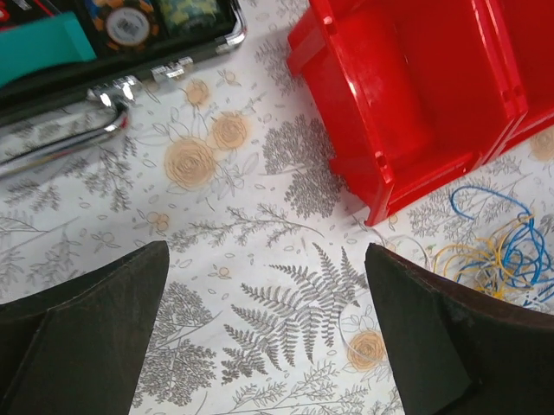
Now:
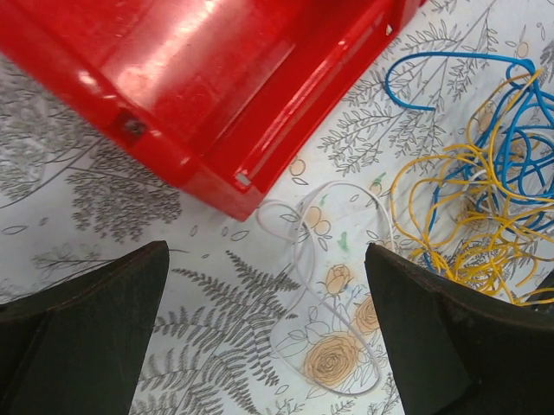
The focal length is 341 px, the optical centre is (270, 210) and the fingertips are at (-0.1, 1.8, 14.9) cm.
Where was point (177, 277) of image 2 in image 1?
[313, 248]
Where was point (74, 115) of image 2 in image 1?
[310, 148]
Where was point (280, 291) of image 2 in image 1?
[357, 285]
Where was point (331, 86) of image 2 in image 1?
[432, 182]
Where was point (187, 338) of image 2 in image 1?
[300, 286]
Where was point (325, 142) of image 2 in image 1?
[411, 212]
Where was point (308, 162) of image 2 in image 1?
[399, 219]
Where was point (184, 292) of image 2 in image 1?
[312, 258]
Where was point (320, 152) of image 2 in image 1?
[407, 217]
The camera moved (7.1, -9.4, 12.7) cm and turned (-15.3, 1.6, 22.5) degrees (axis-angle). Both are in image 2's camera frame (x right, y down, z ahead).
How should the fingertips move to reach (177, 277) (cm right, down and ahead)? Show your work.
Same point in image 1: (313, 248)
Lens distortion: small
Without the rotation = (313, 248) rotated by (15.3, -1.6, -22.5) degrees = (297, 141)
Shift in y = 141 - 277 = -136 px
Pixels from centre = 141 - 210 = -69 px
Depth = (focal length * move down - pixels from centre * move ahead) / shift = (341 * (-9.4) - (-69) * 12.7) / (-136) = (-3205.4 - (-876.3)) / (-136) = -2329.1 / (-136) = 17.1 cm
Right of the camera = (x - centre x) * depth / focal length = (177 - 270) * 17.1 / 341 = -4.7 cm
Down from the camera = (y - centre y) * depth / focal length = (277 - 210) * 17.1 / 341 = 3.4 cm
From the fingertips = (right, down, depth) - fingertips = (-4.7, 3.4, 17.1) - (-0.1, 1.8, 14.9) = (-4.6, 1.6, 2.2) cm
Is that point where the fingertips would close? no
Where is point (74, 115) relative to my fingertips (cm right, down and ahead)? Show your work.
Same point in image 1: (310, 148)
Lens distortion: small
Without the rotation = (310, 148) rotated by (15.3, -1.6, -22.5) degrees = (256, 39)
Shift in x = 256 - 74 = 182 px
Pixels from centre = 256 - 270 = -14 px
Depth = (focal length * move right - pixels from centre * move ahead) / shift = (341 * 7.1 - (-14) * 12.7) / 182 = (2421.1 - (-177.8)) / 182 = 2598.9 / 182 = 14.3 cm
Right of the camera = (x - centre x) * depth / focal length = (74 - 270) * 14.3 / 341 = -8.2 cm
Down from the camera = (y - centre y) * depth / focal length = (115 - 210) * 14.3 / 341 = -4.0 cm
From the fingertips = (right, down, depth) - fingertips = (-8.2, -4.0, 14.3) - (-0.1, 1.8, 14.9) = (-8.1, -5.8, -0.6) cm
Is that point where the fingertips would close? no
